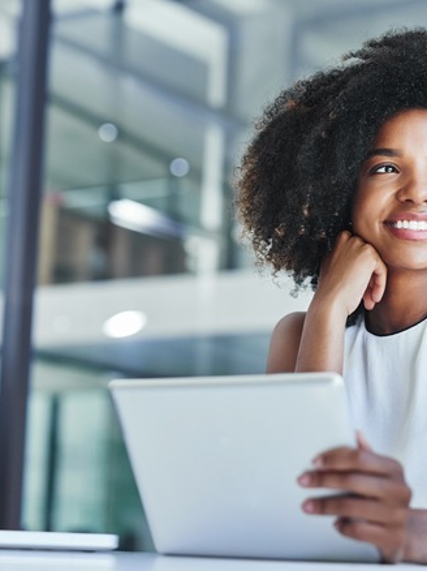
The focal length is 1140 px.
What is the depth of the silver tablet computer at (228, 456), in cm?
105.4
